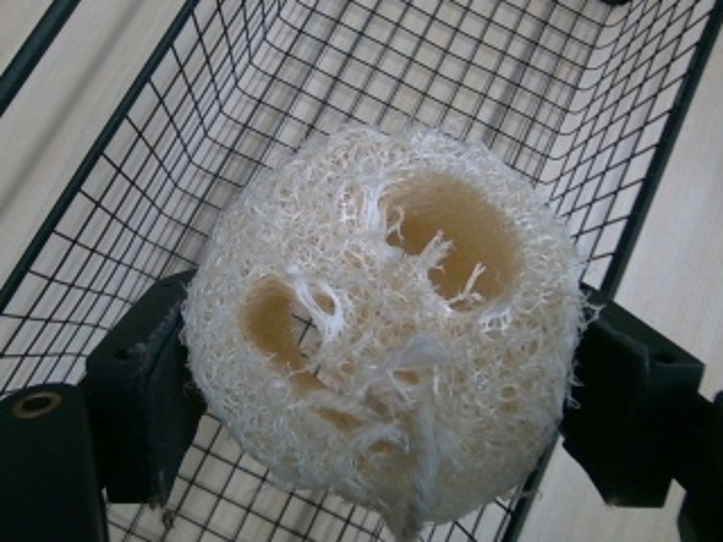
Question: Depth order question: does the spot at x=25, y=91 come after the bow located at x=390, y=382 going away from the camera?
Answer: I can't find the bow in this picture.

